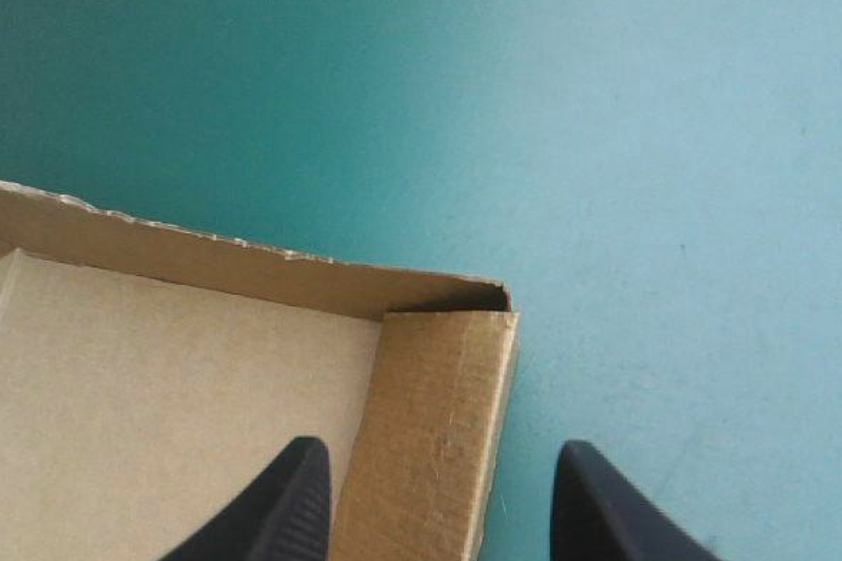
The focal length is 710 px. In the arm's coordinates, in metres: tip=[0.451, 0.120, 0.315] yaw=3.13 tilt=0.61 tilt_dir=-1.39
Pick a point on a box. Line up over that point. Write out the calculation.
Box: pixel (192, 408)
Spot straight below the gripper: (479, 481)
Gap right in the picture: about -0.145 m
Gap up in the picture: about 0.031 m
Picture right, in the arm's axes = (cos(yaw), sin(yaw)) = (cos(3.13), sin(3.13)) = (-1.000, 0.012)
Picture up, in the arm's axes = (-sin(yaw), cos(yaw)) = (-0.012, -1.000)
Move = gap right * picture right + gap up * picture up = -0.145 * (-1.000, 0.012) + 0.031 * (-0.012, -1.000) = (0.145, -0.033) m
Goal = tip + move = (0.451, 0.120) + (0.145, -0.033) = (0.596, 0.087) m
Distance to move = sqrt(0.145^2 + (-0.033)^2) = 0.149 m
Lined up already (within 0.02 m)? 0.149 >= 0.02, so no
